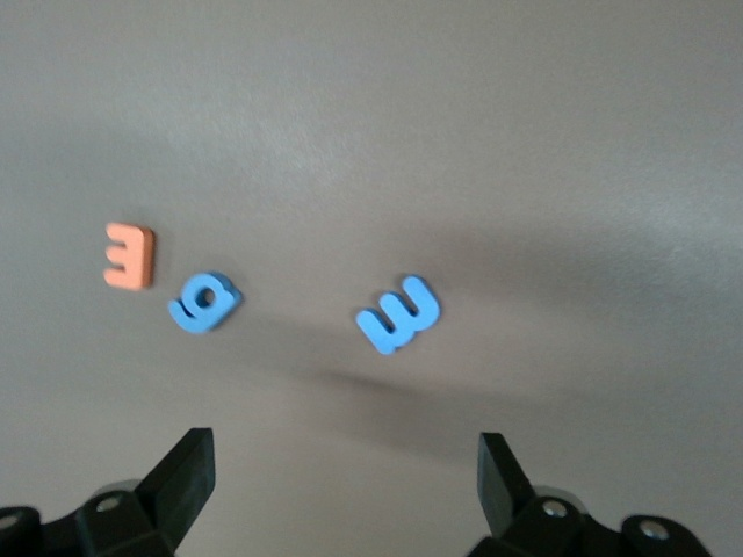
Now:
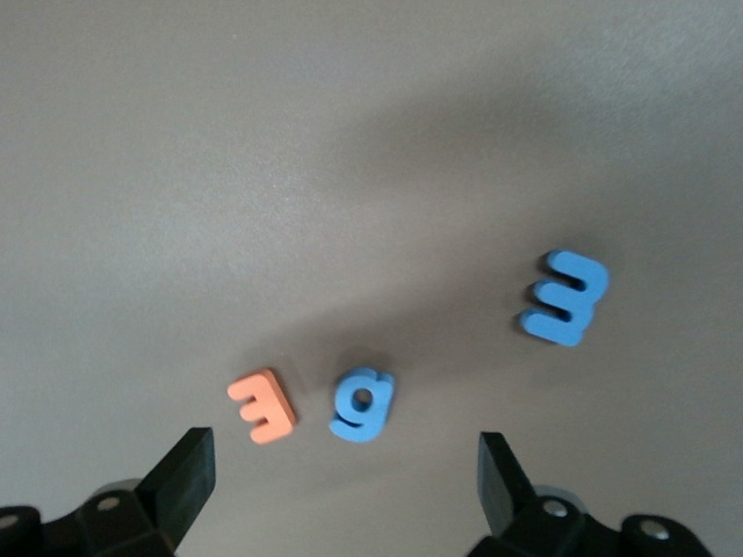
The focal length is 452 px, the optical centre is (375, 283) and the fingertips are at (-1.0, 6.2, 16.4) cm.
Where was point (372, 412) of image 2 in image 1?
[208, 312]
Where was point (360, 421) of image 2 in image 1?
[194, 314]
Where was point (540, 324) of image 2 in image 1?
[368, 322]
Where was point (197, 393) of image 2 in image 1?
[84, 215]
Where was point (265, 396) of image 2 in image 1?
[134, 249]
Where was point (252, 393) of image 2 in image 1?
[125, 241]
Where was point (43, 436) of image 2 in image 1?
out of view
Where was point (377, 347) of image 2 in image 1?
[241, 266]
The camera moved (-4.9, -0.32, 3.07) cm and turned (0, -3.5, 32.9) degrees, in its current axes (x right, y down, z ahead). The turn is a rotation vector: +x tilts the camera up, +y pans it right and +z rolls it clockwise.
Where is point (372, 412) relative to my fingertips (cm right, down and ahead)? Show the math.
Match in image 1: (208, 312)
Lens distortion: small
With the camera's turn undone = (208, 312) rotated by (0, 3.5, -32.9) degrees = (279, 388)
Shift in x = 279 - 372 = -93 px
Pixels from centre = 279 - 375 = -96 px
Depth = (focal length * move right - pixels from centre * move ahead) / shift = (452 * (-4.9) - (-96) * 3.07) / (-93) = (-2214.8 - (-294.72)) / (-93) = -1920.08 / (-93) = 20.6 cm
Right of the camera = (x - centre x) * depth / focal length = (372 - 375) * 20.6 / 452 = -0.1 cm
Down from the camera = (y - centre y) * depth / focal length = (412 - 283) * 20.6 / 452 = 5.9 cm
Offset = (right, down, depth) - fingertips = (-0.1, 5.9, 20.6) - (-1.0, 6.2, 16.4) = (0.9, -0.3, 4.2) cm
Is that point where the fingertips would close? no
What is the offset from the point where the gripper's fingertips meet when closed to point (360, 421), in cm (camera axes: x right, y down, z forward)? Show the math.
Match in image 1: (194, 314)
Lens distortion: small
With the camera's turn undone = (194, 314) rotated by (0, 3.5, -32.9) degrees = (268, 397)
Shift in x = 268 - 360 = -92 px
Pixels from centre = 268 - 375 = -107 px
Depth = (focal length * move right - pixels from centre * move ahead) / shift = (452 * (-4.9) - (-107) * 3.07) / (-92) = (-2214.8 - (-328.49)) / (-92) = -1886.31 / (-92) = 20.5 cm
Right of the camera = (x - centre x) * depth / focal length = (360 - 375) * 20.5 / 452 = -0.7 cm
Down from the camera = (y - centre y) * depth / focal length = (421 - 283) * 20.5 / 452 = 6.3 cm
Offset = (right, down, depth) - fingertips = (-0.7, 6.3, 20.5) - (-1.0, 6.2, 16.4) = (0.3, 0.1, 4.1) cm
Is that point where the fingertips would close? no
